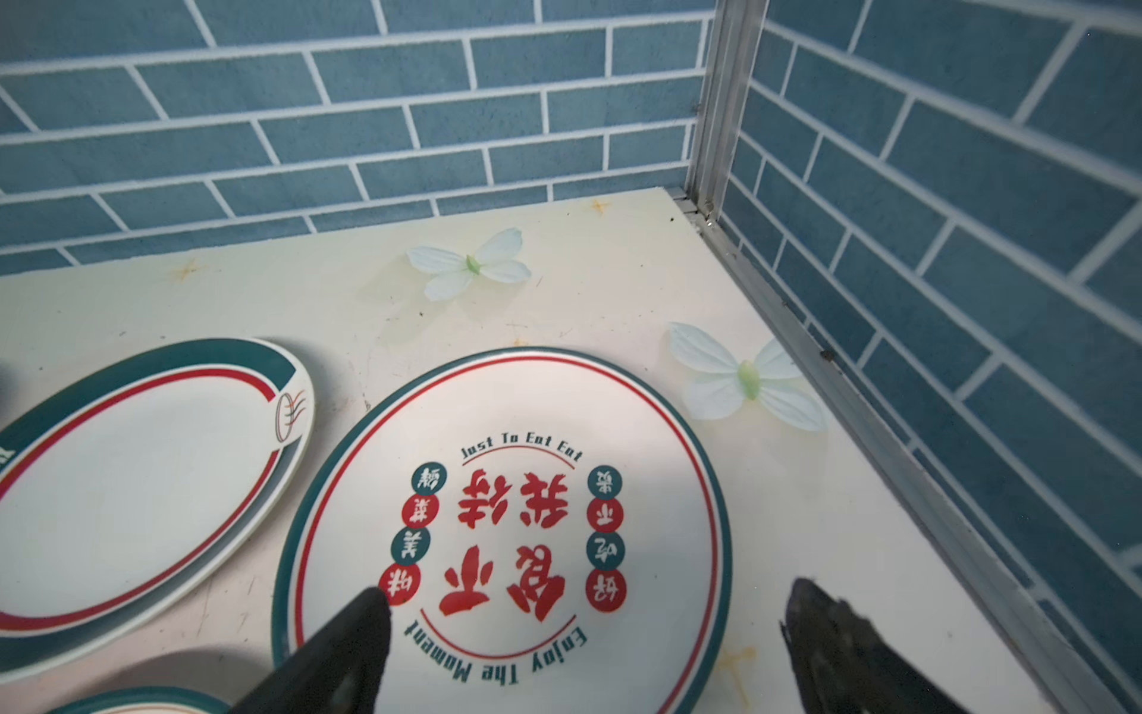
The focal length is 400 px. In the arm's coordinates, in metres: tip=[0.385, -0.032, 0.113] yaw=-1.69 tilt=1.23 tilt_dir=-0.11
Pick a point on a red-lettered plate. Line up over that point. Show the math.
Red-lettered plate: at (513, 506)
Spot straight below the gripper: (584, 681)
Gap right in the image ≈ -0.037 m
Gap up in the image ≈ 0.072 m
Image right, in the arm's axes = (cos(yaw), sin(yaw)) = (cos(-1.69), sin(-1.69)) = (-0.119, -0.993)
Image up, in the arm's axes = (-sin(yaw), cos(yaw)) = (0.993, -0.119)
Move = gap right × image right + gap up × image up = -0.037 × (-0.119, -0.993) + 0.072 × (0.993, -0.119) = (0.076, 0.028) m
Target = tip + move = (0.385, -0.032) + (0.076, 0.028) = (0.461, -0.004) m
Distance to move = √(0.076² + 0.028²) = 0.081 m
Lined up to begin with (within 0.02 m)? 0.081 ≥ 0.02, so no
